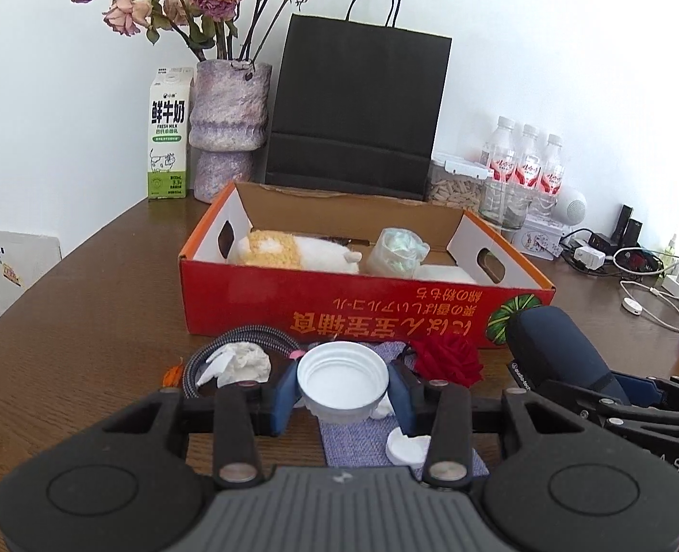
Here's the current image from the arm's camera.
**How far is pixel (360, 432) from where the picture was taken? No need to be exact. Tell me briefly.**
I'd say 22 centimetres.

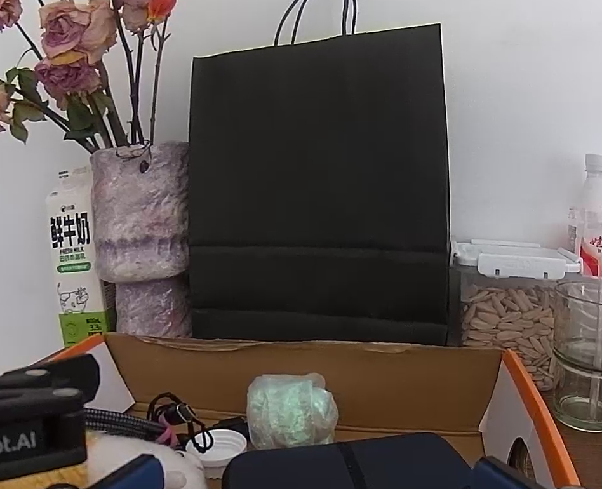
**How far is pixel (0, 93) from where the picture was taken? No need to be exact. Tell me briefly.**
I'd say 44 centimetres.

